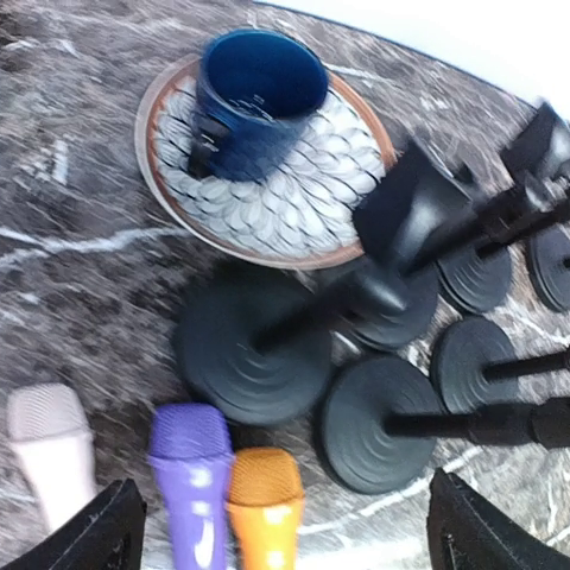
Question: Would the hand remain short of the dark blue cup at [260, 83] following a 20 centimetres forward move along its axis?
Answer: yes

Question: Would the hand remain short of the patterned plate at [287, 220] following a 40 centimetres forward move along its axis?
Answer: no

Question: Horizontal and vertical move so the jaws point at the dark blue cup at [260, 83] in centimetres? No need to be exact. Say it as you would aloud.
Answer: two centimetres to the left and eleven centimetres up

